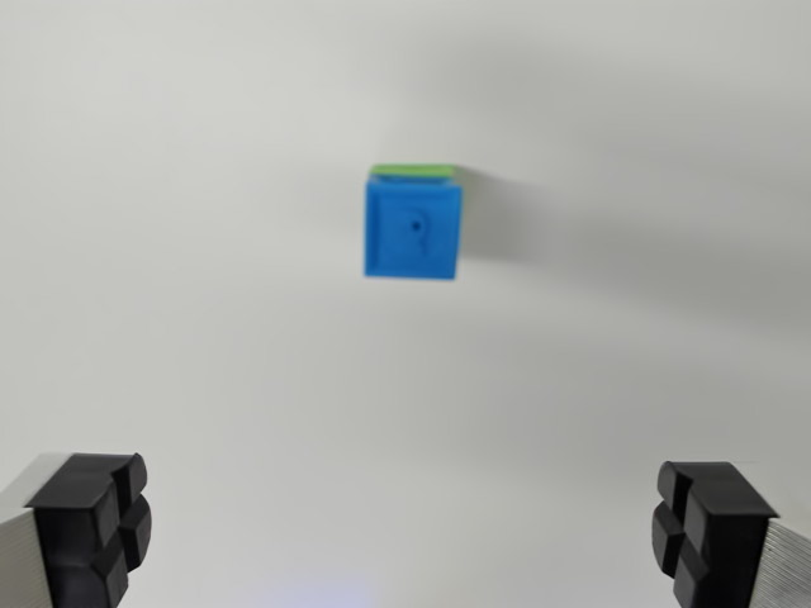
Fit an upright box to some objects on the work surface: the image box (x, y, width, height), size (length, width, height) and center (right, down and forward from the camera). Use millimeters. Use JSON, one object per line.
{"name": "blue and green box", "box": [365, 165, 98, 115], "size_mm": [58, 53, 107], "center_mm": [5, -58, 409]}

